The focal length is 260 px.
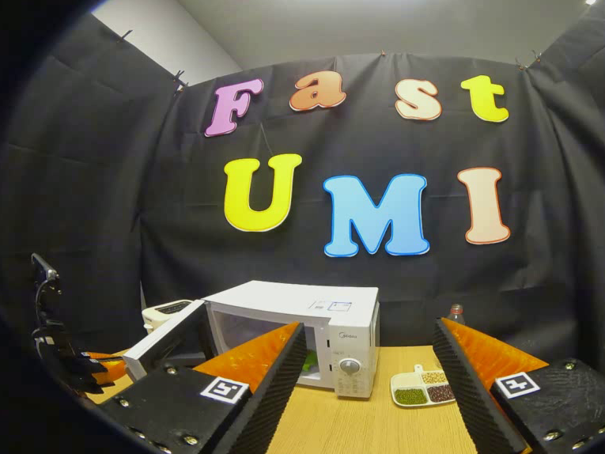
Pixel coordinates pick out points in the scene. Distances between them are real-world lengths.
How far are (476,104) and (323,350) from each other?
3.418 feet

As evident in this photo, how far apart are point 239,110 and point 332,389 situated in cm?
115.0

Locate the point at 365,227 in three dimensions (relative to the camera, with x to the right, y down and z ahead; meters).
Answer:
(0.200, 0.002, 0.783)

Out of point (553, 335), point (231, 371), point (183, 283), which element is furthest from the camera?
point (183, 283)

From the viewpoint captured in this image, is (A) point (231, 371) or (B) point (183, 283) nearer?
(A) point (231, 371)

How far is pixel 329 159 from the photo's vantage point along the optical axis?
84.0cm

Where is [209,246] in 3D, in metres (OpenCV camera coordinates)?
(-0.369, 0.085, 0.943)

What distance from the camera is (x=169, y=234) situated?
1008 millimetres

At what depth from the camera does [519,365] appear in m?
0.06

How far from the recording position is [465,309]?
2.129 ft

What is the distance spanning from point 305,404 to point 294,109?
3.468 ft

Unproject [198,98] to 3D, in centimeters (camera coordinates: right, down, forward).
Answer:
(-56.4, -69.2, 103.7)

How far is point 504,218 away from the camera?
0.63 meters

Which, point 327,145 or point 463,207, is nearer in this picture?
point 463,207

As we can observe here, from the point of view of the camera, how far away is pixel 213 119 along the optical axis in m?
1.00

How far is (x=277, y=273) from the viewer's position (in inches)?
33.62

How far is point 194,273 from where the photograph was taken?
37.67 inches

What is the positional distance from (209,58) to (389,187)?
2.37 meters

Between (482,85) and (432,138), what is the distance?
16.10 inches

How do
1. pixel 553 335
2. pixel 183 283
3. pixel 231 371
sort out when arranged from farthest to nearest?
pixel 183 283, pixel 553 335, pixel 231 371

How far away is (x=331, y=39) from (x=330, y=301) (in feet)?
8.13

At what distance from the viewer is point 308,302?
0.57 meters

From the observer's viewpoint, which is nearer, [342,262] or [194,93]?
[342,262]
